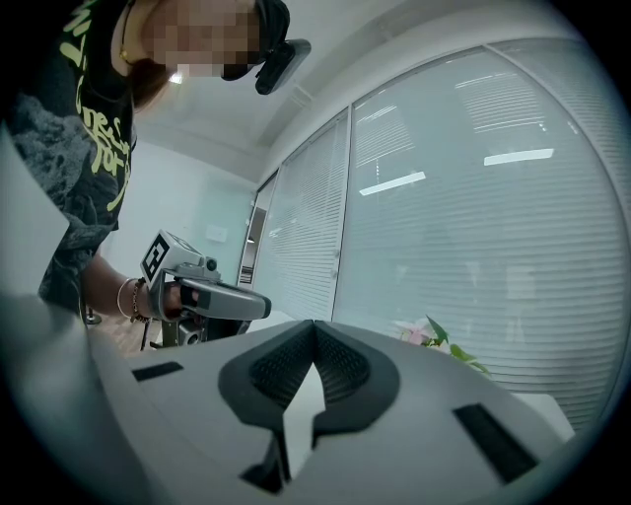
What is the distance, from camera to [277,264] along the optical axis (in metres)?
1.107

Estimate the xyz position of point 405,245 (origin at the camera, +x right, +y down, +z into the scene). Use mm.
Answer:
(306, -16, 450)

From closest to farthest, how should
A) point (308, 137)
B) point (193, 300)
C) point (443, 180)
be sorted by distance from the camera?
point (193, 300)
point (443, 180)
point (308, 137)

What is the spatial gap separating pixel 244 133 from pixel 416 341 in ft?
11.474

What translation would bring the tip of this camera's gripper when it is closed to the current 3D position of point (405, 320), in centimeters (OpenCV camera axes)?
(29.0, 16.5, 28.5)

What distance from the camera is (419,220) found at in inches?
16.82

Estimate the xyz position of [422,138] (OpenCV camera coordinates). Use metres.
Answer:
(0.444, -0.459, 0.440)

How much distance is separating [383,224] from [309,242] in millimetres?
444

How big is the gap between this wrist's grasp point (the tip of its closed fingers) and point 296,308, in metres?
0.746

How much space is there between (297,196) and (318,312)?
88.2cm

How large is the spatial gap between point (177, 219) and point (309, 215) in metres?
2.099

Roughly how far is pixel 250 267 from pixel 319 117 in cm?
225.0

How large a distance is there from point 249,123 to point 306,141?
1804mm

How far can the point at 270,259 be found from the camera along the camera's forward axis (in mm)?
1226

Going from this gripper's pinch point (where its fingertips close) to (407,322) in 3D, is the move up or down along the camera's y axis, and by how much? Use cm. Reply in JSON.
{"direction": "down", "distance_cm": 17.0}

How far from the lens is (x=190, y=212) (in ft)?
5.851

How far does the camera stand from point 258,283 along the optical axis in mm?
1320

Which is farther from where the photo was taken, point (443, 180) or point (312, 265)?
point (312, 265)

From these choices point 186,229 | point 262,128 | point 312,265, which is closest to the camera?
point 312,265

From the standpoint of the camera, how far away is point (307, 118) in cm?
146.1

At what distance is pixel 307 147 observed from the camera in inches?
52.00

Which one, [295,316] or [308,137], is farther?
[308,137]

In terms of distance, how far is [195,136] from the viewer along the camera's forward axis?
1.730m

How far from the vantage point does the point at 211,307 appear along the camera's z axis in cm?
12.8

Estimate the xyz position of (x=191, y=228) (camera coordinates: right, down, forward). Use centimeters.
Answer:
(-179.7, -31.6, 178.8)

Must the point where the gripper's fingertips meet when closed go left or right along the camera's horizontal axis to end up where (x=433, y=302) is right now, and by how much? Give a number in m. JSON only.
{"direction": "right", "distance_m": 0.350}

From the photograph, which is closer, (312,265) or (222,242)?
(312,265)
